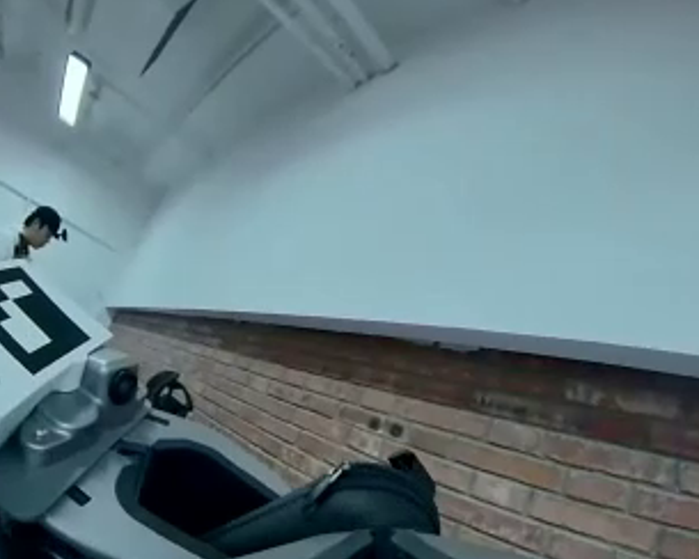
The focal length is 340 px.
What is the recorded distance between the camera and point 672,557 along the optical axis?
0.961 feet

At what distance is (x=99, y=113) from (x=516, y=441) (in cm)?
443.5

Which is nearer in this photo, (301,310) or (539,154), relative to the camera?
(539,154)

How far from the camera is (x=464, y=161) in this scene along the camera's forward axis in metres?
0.98

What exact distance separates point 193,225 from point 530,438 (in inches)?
99.31

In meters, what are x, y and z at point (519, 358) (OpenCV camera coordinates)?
(0.361, 0.156, 0.673)

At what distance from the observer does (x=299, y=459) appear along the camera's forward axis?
0.91m

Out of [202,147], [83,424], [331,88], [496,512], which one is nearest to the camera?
[83,424]

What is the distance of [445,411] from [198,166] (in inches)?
137.89

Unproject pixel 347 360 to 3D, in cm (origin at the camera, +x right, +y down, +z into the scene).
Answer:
(-0.9, 23.6, 100.2)

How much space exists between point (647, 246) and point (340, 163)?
1184 millimetres

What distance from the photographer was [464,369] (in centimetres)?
74.2

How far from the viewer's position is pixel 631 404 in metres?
0.48

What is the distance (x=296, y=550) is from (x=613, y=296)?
638mm

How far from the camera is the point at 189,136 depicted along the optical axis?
319.1 centimetres

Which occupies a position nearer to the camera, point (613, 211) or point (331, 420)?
point (613, 211)

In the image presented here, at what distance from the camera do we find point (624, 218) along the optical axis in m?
0.57

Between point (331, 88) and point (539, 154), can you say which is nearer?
point (539, 154)

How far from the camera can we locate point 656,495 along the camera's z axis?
36.8cm

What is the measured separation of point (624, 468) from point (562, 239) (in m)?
0.45

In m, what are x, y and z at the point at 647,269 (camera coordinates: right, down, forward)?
(0.509, -0.046, 0.493)

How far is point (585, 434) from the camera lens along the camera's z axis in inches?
19.82

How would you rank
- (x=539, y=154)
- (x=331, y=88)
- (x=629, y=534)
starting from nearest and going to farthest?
(x=629, y=534) < (x=539, y=154) < (x=331, y=88)
